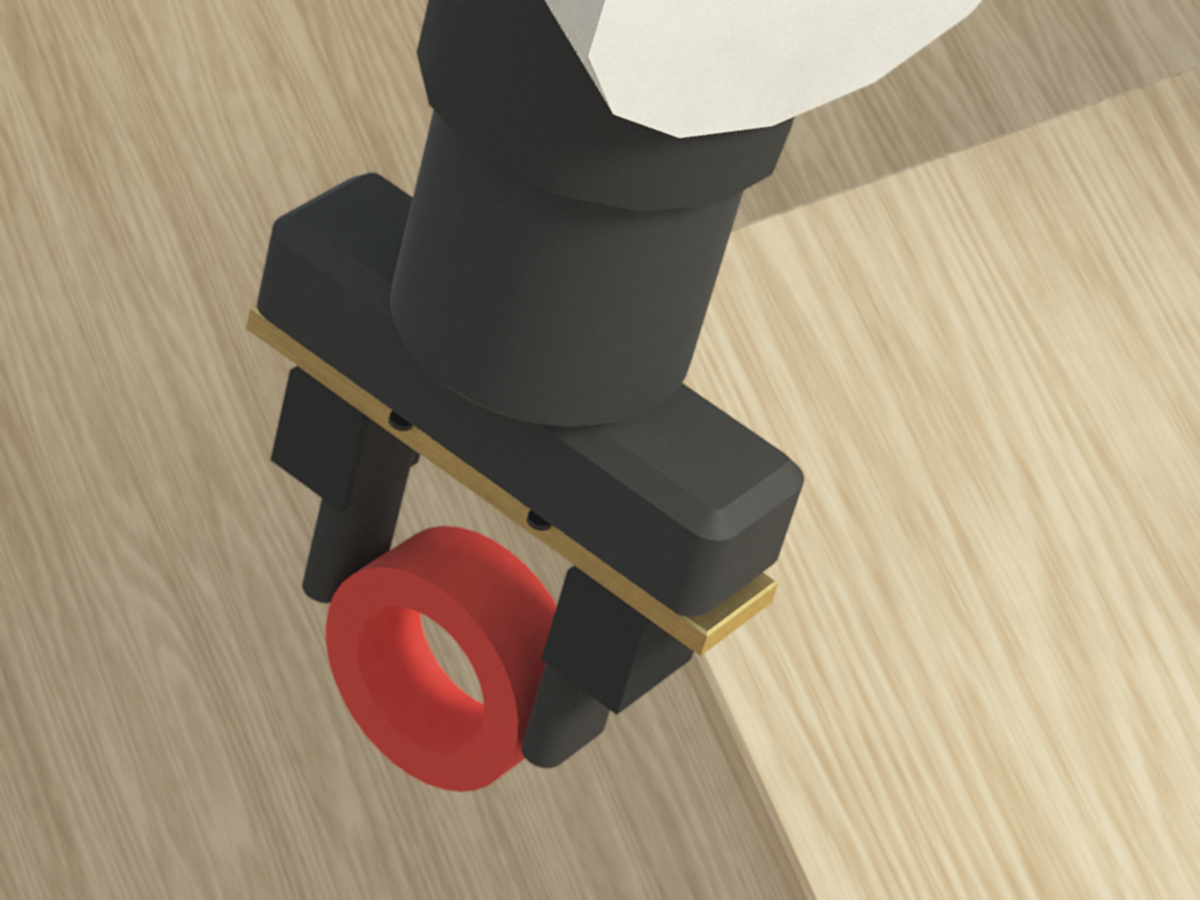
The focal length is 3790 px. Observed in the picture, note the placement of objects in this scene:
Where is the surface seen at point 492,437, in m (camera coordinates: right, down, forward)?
(-0.019, -0.002, 0.686)

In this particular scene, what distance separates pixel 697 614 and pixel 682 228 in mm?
74

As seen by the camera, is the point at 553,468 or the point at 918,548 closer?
the point at 553,468

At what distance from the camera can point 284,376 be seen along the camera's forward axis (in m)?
2.013

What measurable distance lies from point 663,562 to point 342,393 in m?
0.079

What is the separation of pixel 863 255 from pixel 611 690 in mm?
430

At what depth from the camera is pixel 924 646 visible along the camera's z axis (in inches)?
41.35

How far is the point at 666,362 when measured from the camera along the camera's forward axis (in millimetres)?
669

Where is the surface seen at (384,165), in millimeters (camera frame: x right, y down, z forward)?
(-118, -156, 2075)

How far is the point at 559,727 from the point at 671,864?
3.844 ft

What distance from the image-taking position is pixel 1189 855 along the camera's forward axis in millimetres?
1020

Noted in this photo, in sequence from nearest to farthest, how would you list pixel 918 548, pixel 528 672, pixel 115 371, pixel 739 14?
pixel 739 14, pixel 528 672, pixel 918 548, pixel 115 371

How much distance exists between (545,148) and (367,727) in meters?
0.170

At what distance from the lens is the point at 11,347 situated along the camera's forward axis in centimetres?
202.3

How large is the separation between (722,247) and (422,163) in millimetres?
54

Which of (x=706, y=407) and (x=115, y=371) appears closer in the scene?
(x=706, y=407)

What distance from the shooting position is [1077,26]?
2.113 m

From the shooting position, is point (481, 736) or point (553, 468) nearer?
point (553, 468)

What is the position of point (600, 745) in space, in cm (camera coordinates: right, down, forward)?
(0.0, 14.9, 190.9)

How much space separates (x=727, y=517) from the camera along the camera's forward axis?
665 mm

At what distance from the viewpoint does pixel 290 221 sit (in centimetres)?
70.0

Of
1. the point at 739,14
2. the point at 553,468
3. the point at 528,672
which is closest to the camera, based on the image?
the point at 739,14

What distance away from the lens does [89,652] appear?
193.7cm
